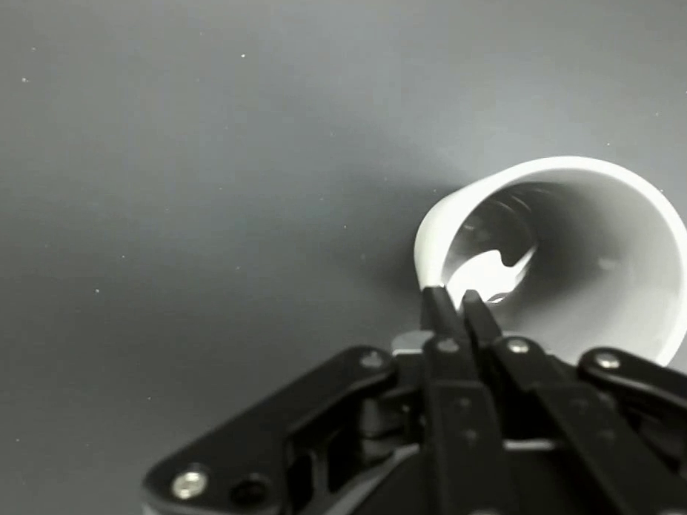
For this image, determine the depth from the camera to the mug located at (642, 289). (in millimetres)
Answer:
around 209 millimetres
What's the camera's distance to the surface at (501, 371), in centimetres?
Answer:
around 12.0 centimetres
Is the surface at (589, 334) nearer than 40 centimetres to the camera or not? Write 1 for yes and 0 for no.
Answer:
1
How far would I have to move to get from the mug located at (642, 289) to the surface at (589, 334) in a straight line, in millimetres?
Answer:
around 33 millimetres
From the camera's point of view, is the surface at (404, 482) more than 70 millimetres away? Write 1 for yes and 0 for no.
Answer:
1
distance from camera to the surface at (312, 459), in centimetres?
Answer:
around 10.2 centimetres
